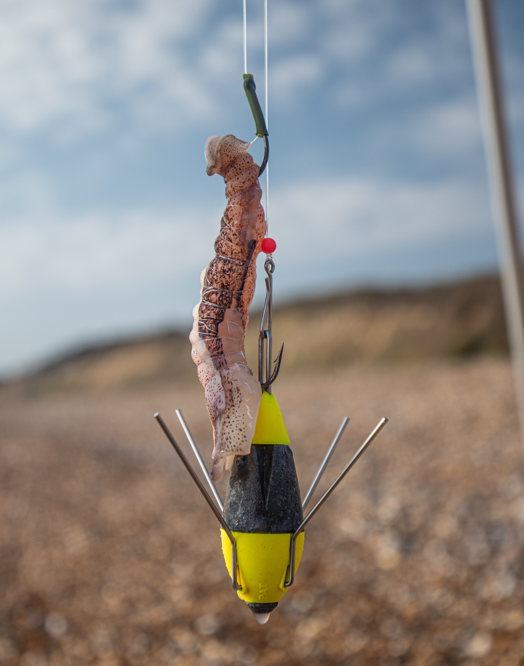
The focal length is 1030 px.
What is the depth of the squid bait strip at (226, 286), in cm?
37.9
